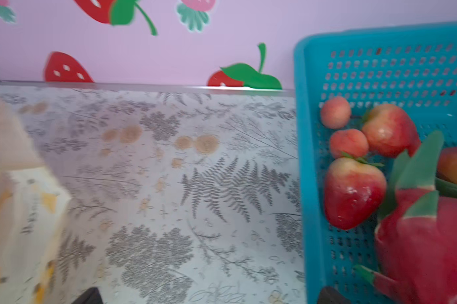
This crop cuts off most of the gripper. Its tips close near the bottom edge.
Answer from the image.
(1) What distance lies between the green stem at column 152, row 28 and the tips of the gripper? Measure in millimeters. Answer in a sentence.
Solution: The green stem at column 152, row 28 lies roughly 436 millimeters from the fingertips.
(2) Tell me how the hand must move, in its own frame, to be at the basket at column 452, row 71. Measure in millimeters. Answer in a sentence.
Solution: The gripper should go 310 millimeters right, 71 millimeters up and 240 millimeters forward.
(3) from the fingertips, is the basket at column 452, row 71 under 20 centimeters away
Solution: No
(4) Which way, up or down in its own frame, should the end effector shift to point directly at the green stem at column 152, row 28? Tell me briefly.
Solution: Go up.
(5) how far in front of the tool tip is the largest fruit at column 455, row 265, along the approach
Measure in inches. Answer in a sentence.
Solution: The fingertips would draw level with the largest fruit at column 455, row 265 after a forward move of 1.9 inches.
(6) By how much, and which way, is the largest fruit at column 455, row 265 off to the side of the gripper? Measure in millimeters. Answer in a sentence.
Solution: The lateral move that lines the hand up with the largest fruit at column 455, row 265 is 174 millimeters right.
